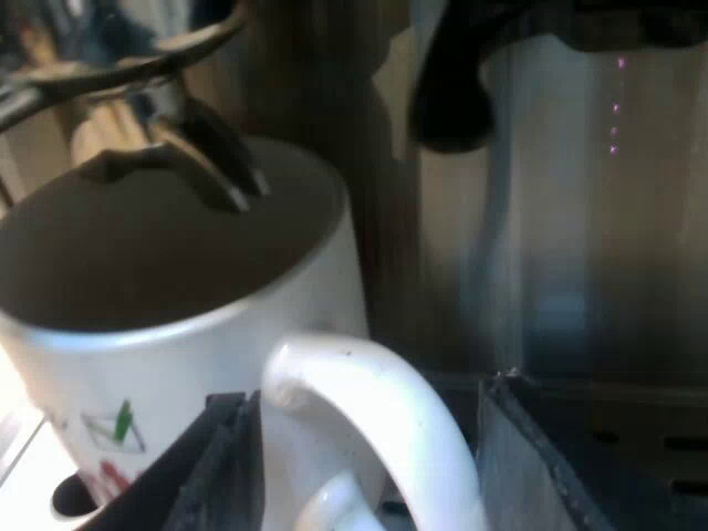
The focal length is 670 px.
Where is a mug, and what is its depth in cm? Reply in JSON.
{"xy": [104, 353], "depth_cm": 12.5}
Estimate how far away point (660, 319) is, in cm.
20.0
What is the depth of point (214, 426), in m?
0.105
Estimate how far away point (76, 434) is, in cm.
14.2
